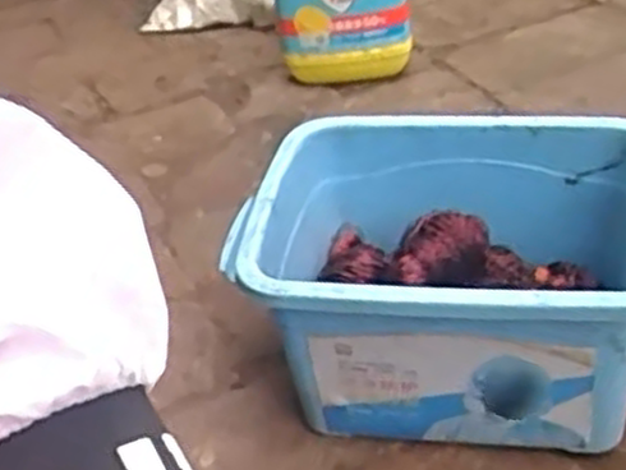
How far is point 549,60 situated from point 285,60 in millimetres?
296

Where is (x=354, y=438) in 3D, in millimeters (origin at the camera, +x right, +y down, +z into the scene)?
(29, 141, 667)

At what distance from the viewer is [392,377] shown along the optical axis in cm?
61.2

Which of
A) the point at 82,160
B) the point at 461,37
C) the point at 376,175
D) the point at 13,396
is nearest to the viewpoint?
the point at 13,396

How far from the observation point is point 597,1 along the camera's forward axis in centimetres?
116.7

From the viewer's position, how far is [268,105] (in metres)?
1.08

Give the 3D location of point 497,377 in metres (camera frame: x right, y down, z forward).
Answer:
(0.114, 0.088, 0.590)

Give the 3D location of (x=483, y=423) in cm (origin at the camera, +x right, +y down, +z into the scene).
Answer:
(11.1, 12.2, 62.2)

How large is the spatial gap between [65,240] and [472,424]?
412 mm

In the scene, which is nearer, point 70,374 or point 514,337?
point 70,374

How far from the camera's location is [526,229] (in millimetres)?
711

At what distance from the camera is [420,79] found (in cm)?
107.9

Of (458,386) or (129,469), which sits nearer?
(129,469)

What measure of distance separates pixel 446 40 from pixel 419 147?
1.558 ft

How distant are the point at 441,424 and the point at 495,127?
0.21m

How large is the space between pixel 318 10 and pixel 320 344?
51.4 cm

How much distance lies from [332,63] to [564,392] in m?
0.57

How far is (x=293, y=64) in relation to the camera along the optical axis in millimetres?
1082

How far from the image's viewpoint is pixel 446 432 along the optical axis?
63.7 centimetres

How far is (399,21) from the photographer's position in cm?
103.3

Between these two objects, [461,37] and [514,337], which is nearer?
[514,337]

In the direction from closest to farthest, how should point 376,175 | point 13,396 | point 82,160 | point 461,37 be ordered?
point 13,396, point 82,160, point 376,175, point 461,37

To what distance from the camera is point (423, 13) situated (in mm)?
1180
